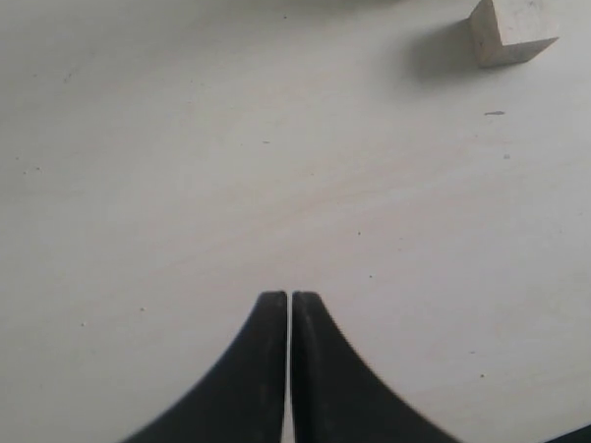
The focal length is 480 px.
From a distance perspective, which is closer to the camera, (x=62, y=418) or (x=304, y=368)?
(x=304, y=368)

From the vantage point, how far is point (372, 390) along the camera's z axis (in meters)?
0.08

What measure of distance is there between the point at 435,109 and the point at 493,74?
0.163 ft

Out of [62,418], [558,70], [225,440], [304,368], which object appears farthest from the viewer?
[558,70]

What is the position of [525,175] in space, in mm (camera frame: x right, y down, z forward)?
(160, -33, 342)

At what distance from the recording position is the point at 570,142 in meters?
0.34

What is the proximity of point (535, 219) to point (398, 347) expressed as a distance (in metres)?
0.13

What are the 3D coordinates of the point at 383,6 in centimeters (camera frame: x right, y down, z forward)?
(6.4, -15.8, 35.2)

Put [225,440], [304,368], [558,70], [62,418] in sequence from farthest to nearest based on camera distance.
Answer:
[558,70]
[62,418]
[304,368]
[225,440]

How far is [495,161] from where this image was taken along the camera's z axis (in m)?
0.34

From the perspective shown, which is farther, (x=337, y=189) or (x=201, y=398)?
(x=337, y=189)

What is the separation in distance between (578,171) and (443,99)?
10.5cm

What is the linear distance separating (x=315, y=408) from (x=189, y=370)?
27.7 centimetres

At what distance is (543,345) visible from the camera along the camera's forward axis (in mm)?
332

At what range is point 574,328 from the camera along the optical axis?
33.4 centimetres

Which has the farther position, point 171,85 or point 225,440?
point 171,85

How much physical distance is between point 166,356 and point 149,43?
22.1cm

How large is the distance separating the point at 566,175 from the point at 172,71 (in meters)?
0.29

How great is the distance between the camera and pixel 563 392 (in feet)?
1.08

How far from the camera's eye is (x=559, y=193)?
0.34 m

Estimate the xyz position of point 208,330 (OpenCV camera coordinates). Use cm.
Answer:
(-5.9, 7.4, 33.1)

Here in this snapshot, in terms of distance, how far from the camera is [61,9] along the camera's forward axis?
350mm

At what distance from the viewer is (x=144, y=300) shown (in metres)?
0.33
